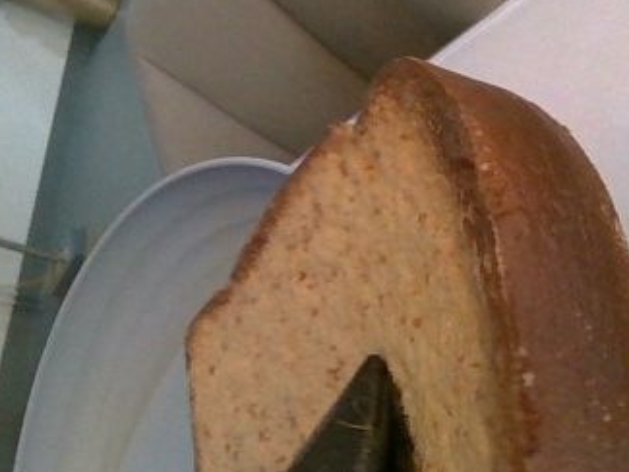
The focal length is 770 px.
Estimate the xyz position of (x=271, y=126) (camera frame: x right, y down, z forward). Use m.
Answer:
(-0.046, -0.125, 0.887)

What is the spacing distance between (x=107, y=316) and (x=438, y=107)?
202 mm

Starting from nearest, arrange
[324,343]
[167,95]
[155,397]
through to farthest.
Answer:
[324,343] < [155,397] < [167,95]

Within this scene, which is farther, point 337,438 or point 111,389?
point 111,389

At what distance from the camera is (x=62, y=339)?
269 mm

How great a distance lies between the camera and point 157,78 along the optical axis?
0.871 m

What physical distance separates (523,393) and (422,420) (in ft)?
0.061

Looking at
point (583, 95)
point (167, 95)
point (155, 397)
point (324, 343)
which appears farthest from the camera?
point (167, 95)

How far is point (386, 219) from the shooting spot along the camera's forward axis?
98mm

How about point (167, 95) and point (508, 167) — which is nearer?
point (508, 167)

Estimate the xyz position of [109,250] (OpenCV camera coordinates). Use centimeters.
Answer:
(-6.4, 0.4, 25.4)

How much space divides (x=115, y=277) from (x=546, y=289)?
0.208 meters

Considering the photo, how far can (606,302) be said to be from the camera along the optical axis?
7.0 cm

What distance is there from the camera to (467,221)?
74 millimetres

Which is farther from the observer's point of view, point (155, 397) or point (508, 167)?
point (155, 397)

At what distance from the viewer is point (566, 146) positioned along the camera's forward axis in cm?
8.2

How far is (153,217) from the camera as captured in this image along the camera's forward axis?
0.789 feet

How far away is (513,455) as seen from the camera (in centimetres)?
6.4

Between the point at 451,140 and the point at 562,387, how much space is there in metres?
0.028

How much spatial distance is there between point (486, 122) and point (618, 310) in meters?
0.023

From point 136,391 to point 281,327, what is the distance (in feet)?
0.473

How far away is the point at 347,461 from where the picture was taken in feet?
0.256

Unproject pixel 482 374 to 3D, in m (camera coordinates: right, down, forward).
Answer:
(0.015, 0.013, 0.069)
